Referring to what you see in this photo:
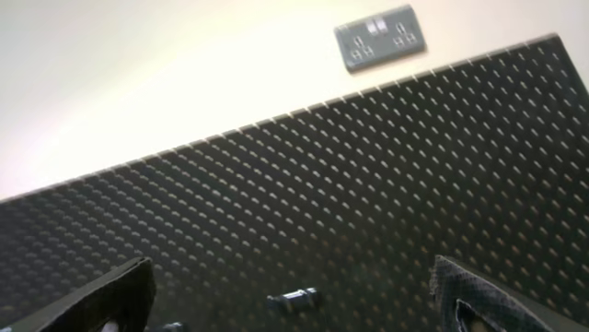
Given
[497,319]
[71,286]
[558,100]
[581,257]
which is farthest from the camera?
[71,286]

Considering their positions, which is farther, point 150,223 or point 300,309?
point 150,223

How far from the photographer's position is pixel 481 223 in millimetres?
378

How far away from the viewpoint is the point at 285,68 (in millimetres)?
458

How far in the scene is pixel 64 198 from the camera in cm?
45.3

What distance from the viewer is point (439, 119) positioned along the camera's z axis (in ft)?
1.34

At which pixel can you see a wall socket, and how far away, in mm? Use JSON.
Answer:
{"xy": [379, 37], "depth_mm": 448}

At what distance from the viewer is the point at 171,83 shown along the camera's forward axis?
47.6 centimetres

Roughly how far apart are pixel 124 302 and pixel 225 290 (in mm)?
343

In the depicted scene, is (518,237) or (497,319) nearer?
(497,319)

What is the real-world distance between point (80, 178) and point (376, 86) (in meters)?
0.46

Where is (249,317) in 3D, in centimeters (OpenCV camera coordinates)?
(-5.5, 19.2, 38.8)

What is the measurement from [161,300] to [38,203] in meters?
0.25

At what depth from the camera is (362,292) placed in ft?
1.23

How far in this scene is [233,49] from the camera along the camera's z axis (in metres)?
0.47

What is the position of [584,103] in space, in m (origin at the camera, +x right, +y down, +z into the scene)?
(0.382, -0.085, 0.392)

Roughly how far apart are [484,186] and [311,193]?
0.734 feet

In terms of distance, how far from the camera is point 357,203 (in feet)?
1.31

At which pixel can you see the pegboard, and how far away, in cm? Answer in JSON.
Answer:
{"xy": [386, 184], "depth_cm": 39.9}

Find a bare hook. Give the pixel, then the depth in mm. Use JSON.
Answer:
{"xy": [294, 298], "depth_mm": 383}
